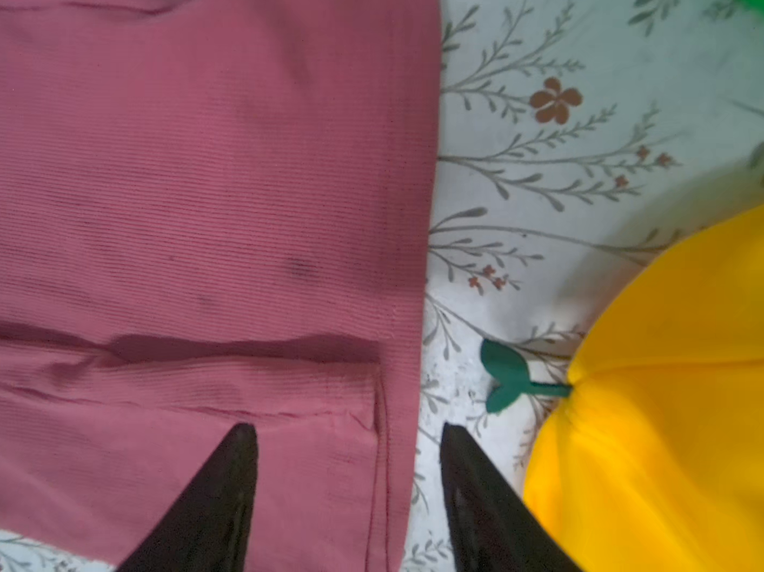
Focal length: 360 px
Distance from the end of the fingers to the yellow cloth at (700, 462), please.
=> Right now, the yellow cloth at (700, 462) is 92 millimeters from the gripper tips.
